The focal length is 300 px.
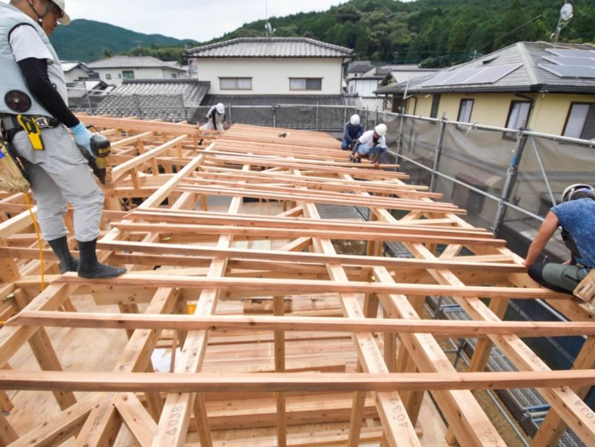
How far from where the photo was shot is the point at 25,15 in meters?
1.85

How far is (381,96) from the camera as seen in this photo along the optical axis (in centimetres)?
2352

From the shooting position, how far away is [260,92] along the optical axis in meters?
18.2

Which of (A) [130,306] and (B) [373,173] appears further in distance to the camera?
(B) [373,173]

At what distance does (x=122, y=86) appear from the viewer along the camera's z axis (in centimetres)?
1864

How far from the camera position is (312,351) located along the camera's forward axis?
4819mm

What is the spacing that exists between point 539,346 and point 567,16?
1309cm

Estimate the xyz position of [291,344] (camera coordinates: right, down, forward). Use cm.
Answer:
(-10, 194, 491)

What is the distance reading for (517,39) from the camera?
97.3 ft

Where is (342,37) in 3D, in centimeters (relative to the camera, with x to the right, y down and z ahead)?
(823, -3427, 5621)

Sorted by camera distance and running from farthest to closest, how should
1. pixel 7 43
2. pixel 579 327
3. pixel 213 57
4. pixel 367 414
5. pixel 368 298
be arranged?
pixel 213 57
pixel 367 414
pixel 368 298
pixel 579 327
pixel 7 43

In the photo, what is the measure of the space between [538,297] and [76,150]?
3.70 meters

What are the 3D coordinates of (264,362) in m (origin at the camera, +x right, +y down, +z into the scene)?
(-0.49, 2.07, 4.53)

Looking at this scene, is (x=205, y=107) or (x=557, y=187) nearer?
(x=557, y=187)

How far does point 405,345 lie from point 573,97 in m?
11.6

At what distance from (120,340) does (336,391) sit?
4.52 metres

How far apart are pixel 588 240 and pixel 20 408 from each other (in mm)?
6313

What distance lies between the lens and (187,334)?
1.90 m

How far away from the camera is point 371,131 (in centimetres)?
740

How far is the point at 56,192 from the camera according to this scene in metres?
2.30

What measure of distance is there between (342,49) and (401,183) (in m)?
15.9

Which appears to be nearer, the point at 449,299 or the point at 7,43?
the point at 7,43

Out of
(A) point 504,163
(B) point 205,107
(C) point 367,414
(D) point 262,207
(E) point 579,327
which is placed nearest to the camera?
(E) point 579,327
